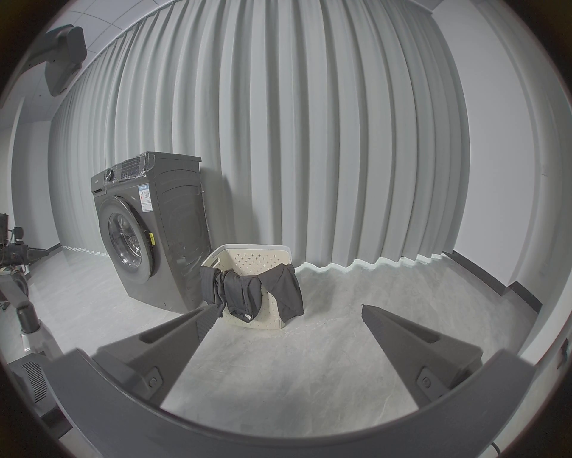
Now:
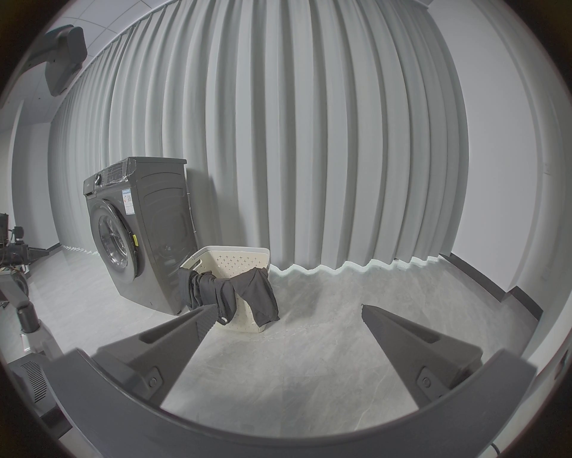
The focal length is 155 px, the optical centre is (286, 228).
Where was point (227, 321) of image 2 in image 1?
[251, 318]
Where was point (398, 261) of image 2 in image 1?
[404, 258]
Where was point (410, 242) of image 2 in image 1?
[416, 240]
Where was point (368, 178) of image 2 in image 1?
[377, 179]
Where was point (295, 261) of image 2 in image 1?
[306, 259]
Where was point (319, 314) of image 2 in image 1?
[335, 309]
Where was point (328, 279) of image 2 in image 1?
[340, 276]
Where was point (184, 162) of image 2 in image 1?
[199, 160]
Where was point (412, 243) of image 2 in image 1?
[417, 241]
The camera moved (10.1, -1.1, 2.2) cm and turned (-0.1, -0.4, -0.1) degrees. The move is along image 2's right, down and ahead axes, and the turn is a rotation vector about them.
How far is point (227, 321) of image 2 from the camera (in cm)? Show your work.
Match in image 1: (251, 318)
Lens distortion: too large to triangulate
Depth by eye ≈ 54.8 cm
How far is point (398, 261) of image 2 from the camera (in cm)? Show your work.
Match in image 1: (404, 258)
Lens distortion: too large to triangulate
Depth by eye ≈ 117.6 cm
